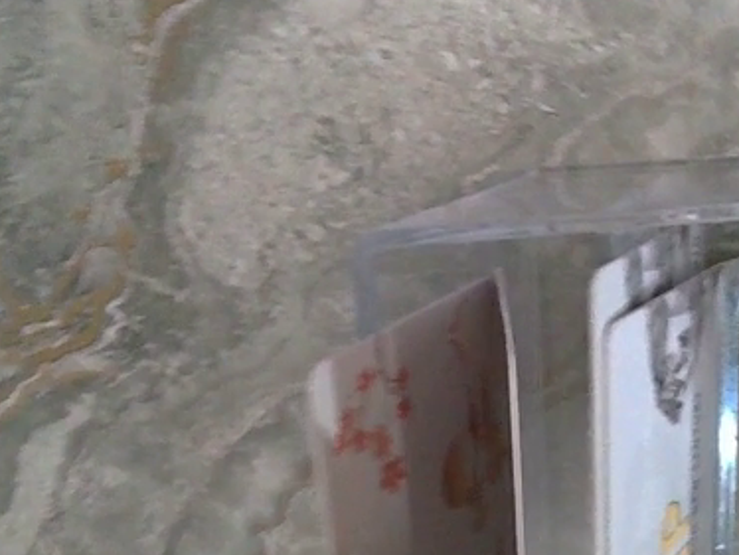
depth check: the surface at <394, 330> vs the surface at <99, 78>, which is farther That would be the surface at <99, 78>.
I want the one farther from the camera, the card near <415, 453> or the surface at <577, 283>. The surface at <577, 283> is more distant.
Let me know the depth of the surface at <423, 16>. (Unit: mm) Maybe 157 millimeters.
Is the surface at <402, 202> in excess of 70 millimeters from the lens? Yes.
